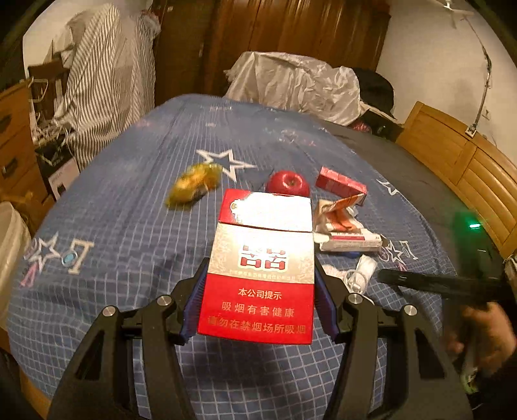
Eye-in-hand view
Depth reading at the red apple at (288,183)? 325 millimeters from the camera.
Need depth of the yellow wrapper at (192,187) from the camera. I'd say 287 millimeters.
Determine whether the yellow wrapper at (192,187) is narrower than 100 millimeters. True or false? true
